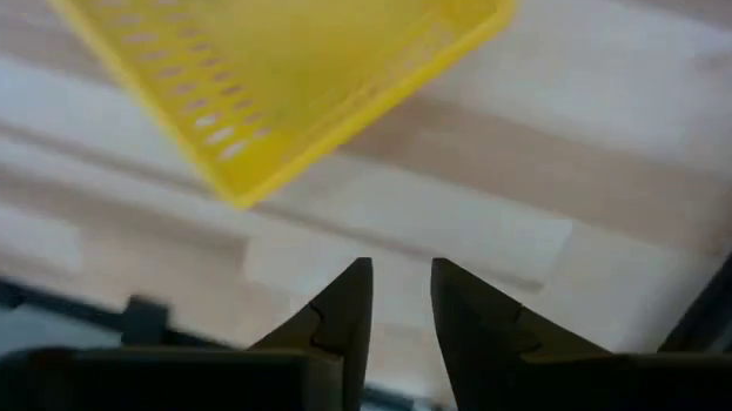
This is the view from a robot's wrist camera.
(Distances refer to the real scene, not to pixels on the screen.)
How long would a straight line from the point at <549, 189> to the point at <434, 133> be?

2.5 inches.

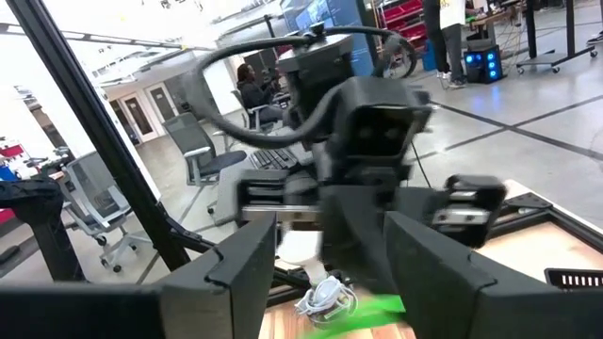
How long would a straight line from the point at <144, 250> to the point at <184, 207> be?

23.8 inches.

